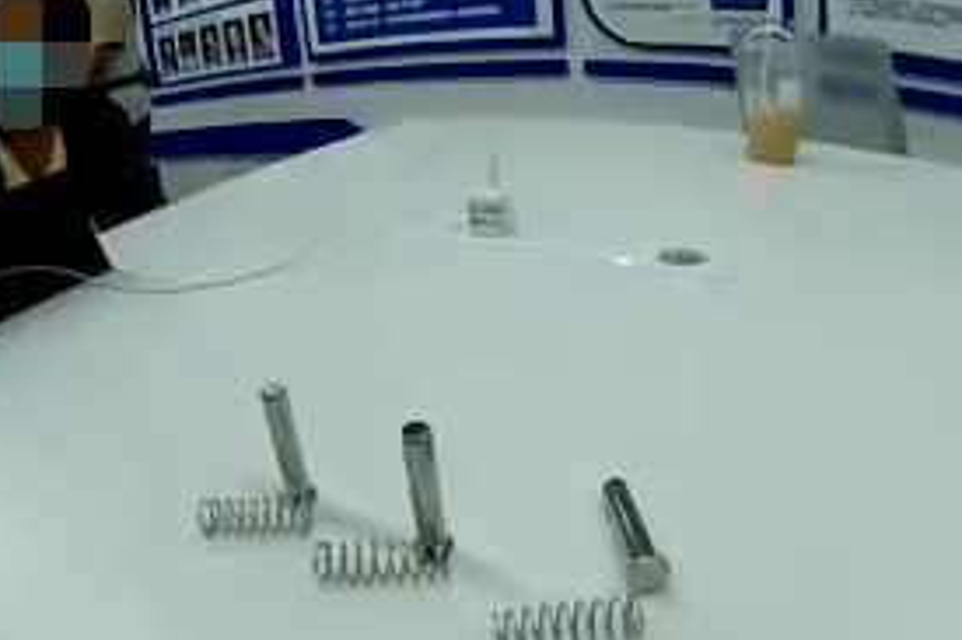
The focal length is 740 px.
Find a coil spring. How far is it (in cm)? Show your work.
Position in the image: (564, 624)
Edges: (495, 635), (641, 618)
Size in pixels = √((641 − 495)² + (635 − 618)²) = 147 px
Actual size ≈ 5.1 cm
Depth = focal length × actual size / size in pixels = 740 × 5.1 / 147 = 25.7 cm
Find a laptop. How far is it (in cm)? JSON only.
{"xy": [12, 253], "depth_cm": 60.2}
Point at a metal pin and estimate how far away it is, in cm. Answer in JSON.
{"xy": [648, 571], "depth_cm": 25.7}
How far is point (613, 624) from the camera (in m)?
0.251
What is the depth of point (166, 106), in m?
3.525
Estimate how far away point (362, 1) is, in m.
2.571
